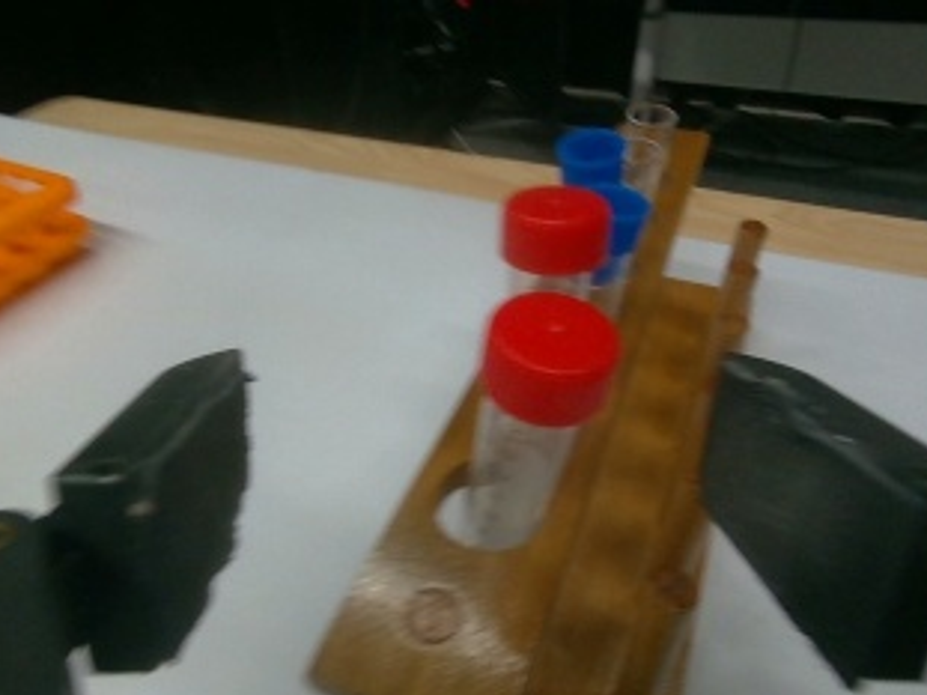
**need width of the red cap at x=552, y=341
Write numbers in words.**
two centimetres

